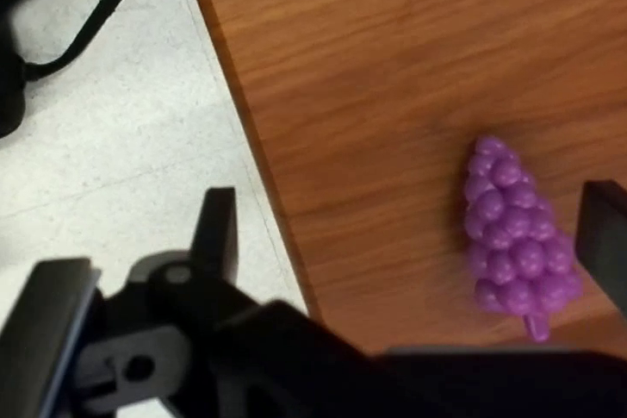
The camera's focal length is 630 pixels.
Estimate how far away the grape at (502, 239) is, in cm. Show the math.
True size ~ 3.7 cm
Endpoints: (469, 245), (560, 230)
Size in pixels = sqrt((560 - 469)**2 + (245 - 230)**2) = 92 px
Distance = focal length * true size / size in pixels = 630 * 3.7 / 92 = 25.3 cm
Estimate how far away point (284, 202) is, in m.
0.283
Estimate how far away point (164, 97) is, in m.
1.003
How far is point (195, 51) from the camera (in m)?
0.986
